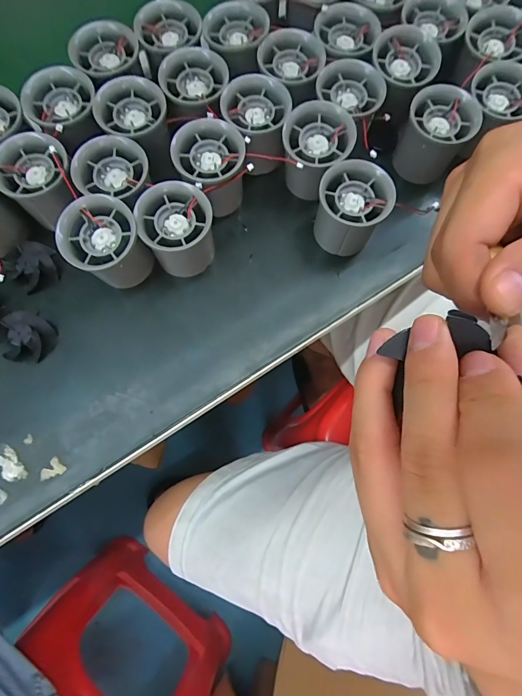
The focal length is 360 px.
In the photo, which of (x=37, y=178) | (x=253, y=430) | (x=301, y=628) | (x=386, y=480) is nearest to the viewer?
(x=386, y=480)

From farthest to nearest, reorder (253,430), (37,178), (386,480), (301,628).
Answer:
(253,430), (301,628), (37,178), (386,480)

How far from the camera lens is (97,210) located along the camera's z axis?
0.870 ft

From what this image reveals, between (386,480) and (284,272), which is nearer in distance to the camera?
(386,480)

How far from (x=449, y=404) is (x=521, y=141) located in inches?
4.05

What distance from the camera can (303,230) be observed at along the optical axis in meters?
0.323

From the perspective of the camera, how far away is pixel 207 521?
43.8cm

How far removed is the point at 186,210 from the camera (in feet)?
0.911

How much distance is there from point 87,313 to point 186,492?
0.311 meters

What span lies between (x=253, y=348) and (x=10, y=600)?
0.915 metres

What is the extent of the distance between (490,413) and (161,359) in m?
0.242

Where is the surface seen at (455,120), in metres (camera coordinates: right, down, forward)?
(0.161, -0.188, 0.300)

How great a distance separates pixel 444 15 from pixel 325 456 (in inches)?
18.43

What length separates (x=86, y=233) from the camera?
0.879 ft

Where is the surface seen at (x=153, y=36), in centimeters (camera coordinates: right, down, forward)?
(-9.2, -26.7, 31.1)

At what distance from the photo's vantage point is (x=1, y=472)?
0.268 m

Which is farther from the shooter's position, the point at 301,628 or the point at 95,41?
the point at 301,628

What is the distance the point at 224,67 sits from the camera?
0.299 meters

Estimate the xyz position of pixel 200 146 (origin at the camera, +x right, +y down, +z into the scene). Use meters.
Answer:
(-0.048, -0.161, 0.289)

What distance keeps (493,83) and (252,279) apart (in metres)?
0.261

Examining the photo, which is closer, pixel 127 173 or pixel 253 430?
pixel 127 173

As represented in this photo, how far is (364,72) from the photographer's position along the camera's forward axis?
0.305 metres

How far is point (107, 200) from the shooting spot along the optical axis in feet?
0.862
